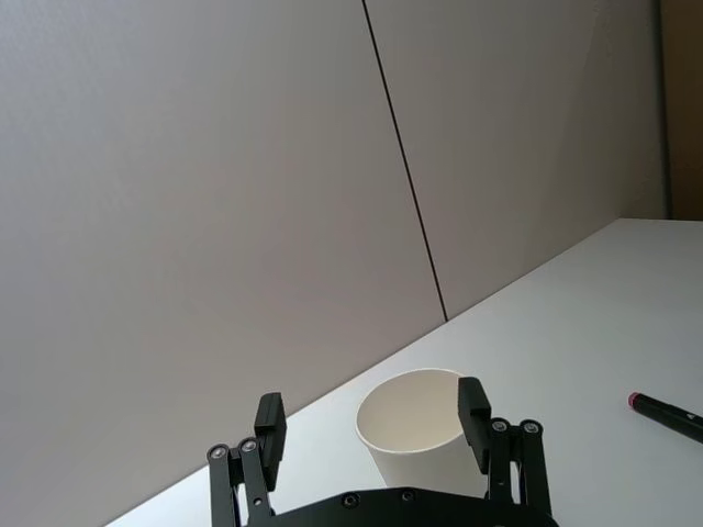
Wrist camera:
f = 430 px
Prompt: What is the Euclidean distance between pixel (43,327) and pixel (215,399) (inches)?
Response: about 7.1 in

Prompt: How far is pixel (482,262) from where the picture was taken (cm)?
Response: about 63.9 cm

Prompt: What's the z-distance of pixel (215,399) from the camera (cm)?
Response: about 47.4 cm

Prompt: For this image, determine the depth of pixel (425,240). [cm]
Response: about 58.8 cm

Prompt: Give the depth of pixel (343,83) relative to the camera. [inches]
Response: about 19.8 in

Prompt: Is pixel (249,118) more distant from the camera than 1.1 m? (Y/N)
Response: N

